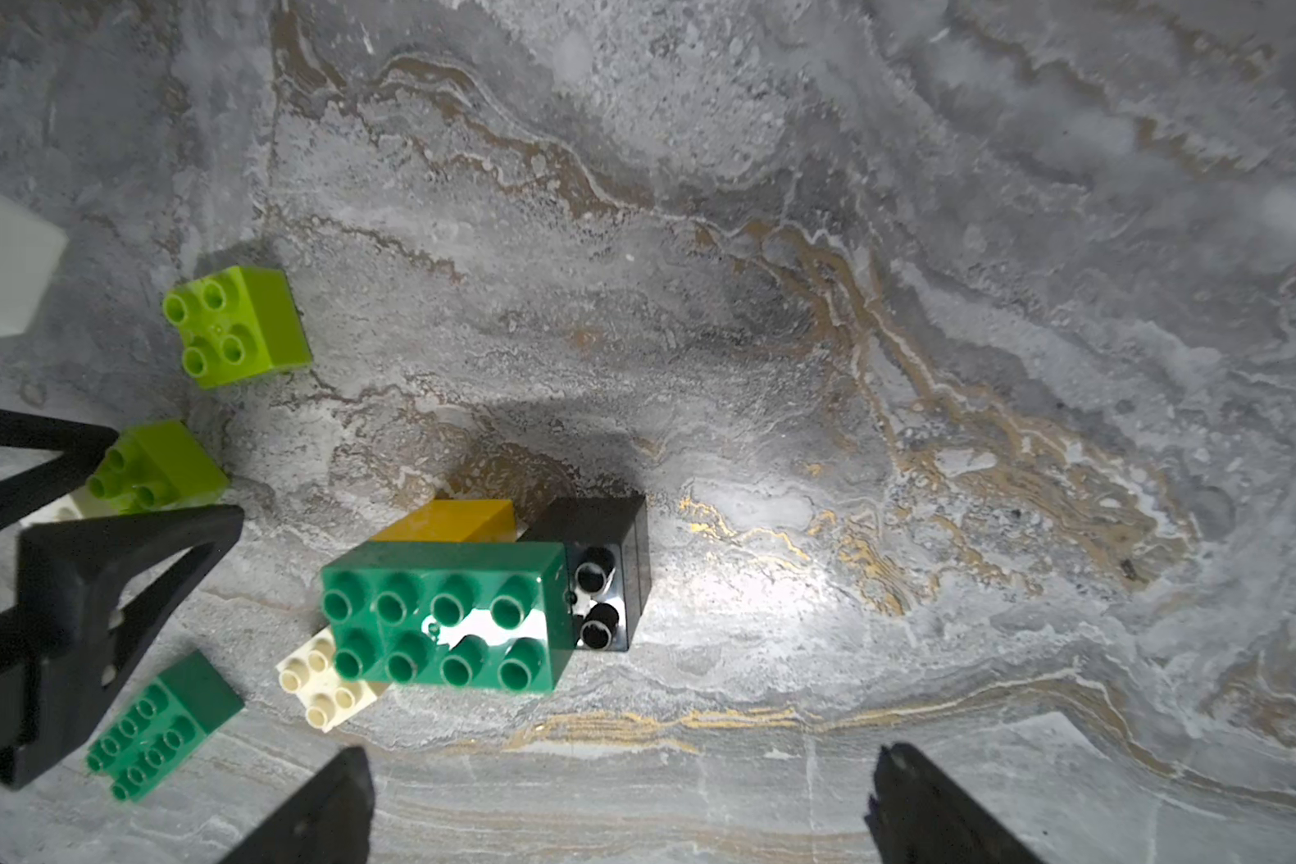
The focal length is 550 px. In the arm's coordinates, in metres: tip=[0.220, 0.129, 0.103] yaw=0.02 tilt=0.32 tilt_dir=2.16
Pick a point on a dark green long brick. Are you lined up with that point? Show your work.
Dark green long brick: pixel (449, 616)
Where the gripper would land: (685, 566)
Error right in the image ≈ -0.053 m
Error up in the image ≈ 0.006 m, after correcting for the viewing angle (in raw pixels, the point is below the landing spot)
Image right, in the arm's axes = (cos(yaw), sin(yaw)) = (cos(0.02), sin(0.02)) = (1.000, 0.020)
Image up, in the arm's axes = (-sin(yaw), cos(yaw)) = (-0.020, 1.000)
Move = error right × image right + error up × image up = -0.053 × (1.000, 0.020) + 0.006 × (-0.020, 1.000) = (-0.053, 0.005) m
Target = tip + move = (0.220, 0.129) + (-0.053, 0.005) = (0.167, 0.134) m
Distance to move = √((-0.053)² + 0.005²) = 0.053 m
Lined up (within 0.02 m)? 0.053 ≥ 0.02, so no
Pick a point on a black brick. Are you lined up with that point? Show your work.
Black brick: pixel (608, 538)
Where the gripper would land: (685, 566)
Error right in the image ≈ -0.019 m
Error up in the image ≈ 0.019 m
Image right, in the arm's axes = (cos(yaw), sin(yaw)) = (cos(0.02), sin(0.02)) = (1.000, 0.020)
Image up, in the arm's axes = (-sin(yaw), cos(yaw)) = (-0.020, 1.000)
Move = error right × image right + error up × image up = -0.019 × (1.000, 0.020) + 0.019 × (-0.020, 1.000) = (-0.019, 0.019) m
Target = tip + move = (0.220, 0.129) + (-0.019, 0.019) = (0.201, 0.148) m
Distance to move = √((-0.019)² + 0.019²) = 0.027 m
Lined up (within 0.02 m)? 0.027 ≥ 0.02, so no
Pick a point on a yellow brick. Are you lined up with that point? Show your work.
Yellow brick: pixel (458, 520)
Where the gripper would land: (685, 566)
Error right in the image ≈ -0.070 m
Error up in the image ≈ 0.017 m
Image right, in the arm's axes = (cos(yaw), sin(yaw)) = (cos(0.02), sin(0.02)) = (1.000, 0.020)
Image up, in the arm's axes = (-sin(yaw), cos(yaw)) = (-0.020, 1.000)
Move = error right × image right + error up × image up = -0.070 × (1.000, 0.020) + 0.017 × (-0.020, 1.000) = (-0.070, 0.016) m
Target = tip + move = (0.220, 0.129) + (-0.070, 0.016) = (0.150, 0.145) m
Distance to move = √((-0.070)² + 0.016²) = 0.072 m
Lined up (within 0.02 m)? 0.072 ≥ 0.02, so no
